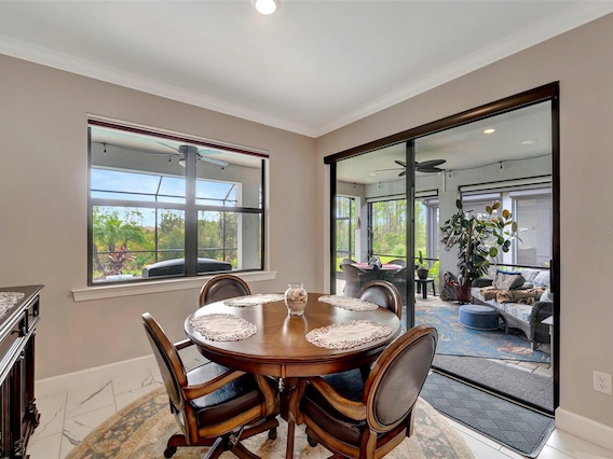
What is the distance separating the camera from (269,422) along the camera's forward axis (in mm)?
1805

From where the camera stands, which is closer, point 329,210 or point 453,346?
point 453,346

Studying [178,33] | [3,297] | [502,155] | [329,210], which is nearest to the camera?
[3,297]

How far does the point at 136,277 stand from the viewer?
283 cm

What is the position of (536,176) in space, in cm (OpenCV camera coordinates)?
(173, -40, 226)

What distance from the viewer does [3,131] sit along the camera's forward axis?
2.15m

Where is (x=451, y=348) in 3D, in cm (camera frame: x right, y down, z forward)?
(147, 121, 303)

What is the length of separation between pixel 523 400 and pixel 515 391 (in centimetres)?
11

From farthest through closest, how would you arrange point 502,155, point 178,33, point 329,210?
point 329,210 > point 502,155 > point 178,33

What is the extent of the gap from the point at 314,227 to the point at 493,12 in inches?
108

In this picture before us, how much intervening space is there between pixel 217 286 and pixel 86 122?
1.77 meters

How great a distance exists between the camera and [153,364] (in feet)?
9.05

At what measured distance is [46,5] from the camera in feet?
5.98

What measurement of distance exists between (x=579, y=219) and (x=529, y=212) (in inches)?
15.9

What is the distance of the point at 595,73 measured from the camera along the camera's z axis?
186 cm

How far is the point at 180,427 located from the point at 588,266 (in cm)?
251

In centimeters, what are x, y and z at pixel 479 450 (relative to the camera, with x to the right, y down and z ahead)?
(102, 131, 177)

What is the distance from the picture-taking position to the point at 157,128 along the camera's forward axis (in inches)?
110

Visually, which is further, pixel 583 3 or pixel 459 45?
pixel 459 45

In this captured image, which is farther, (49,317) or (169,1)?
(49,317)

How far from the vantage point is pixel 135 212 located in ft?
9.28

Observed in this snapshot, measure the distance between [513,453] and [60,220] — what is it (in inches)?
139

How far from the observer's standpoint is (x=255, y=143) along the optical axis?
3486mm
